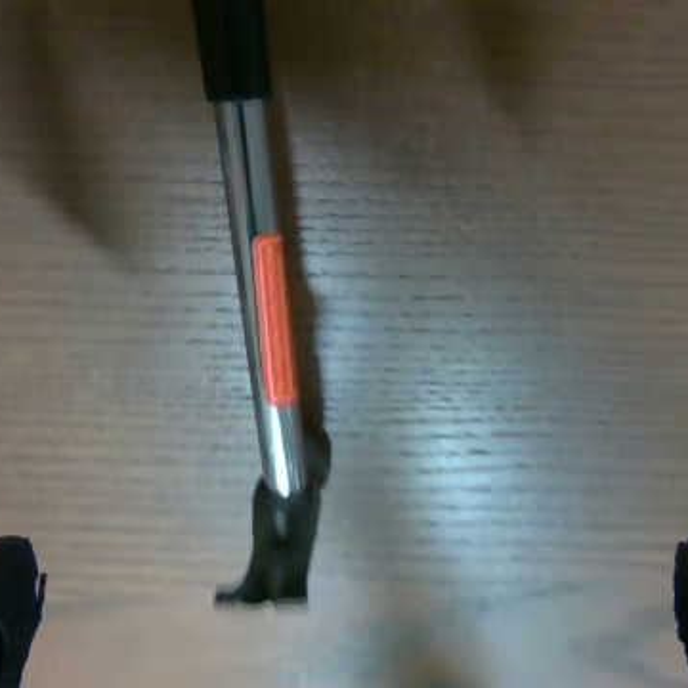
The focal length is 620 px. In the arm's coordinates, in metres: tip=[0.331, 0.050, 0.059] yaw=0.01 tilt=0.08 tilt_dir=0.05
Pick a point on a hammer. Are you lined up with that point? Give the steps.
Hammer: pixel (268, 364)
Spot straight below the gripper: (349, 357)
Error right in the image ≈ -0.017 m
Error up in the image ≈ 0.014 m
Image right, in the arm's axes = (cos(yaw), sin(yaw)) = (cos(0.01), sin(0.01)) = (1.000, 0.010)
Image up, in the arm's axes = (-sin(yaw), cos(yaw)) = (-0.010, 1.000)
Move = error right × image right + error up × image up = -0.017 × (1.000, 0.010) + 0.014 × (-0.010, 1.000) = (-0.017, 0.014) m
Goal = tip + move = (0.331, 0.050) + (-0.017, 0.014) = (0.314, 0.064) m
Distance to move = √((-0.017)² + 0.014²) = 0.022 m
Lined up (within 0.02 m)? 0.022 ≥ 0.02, so no
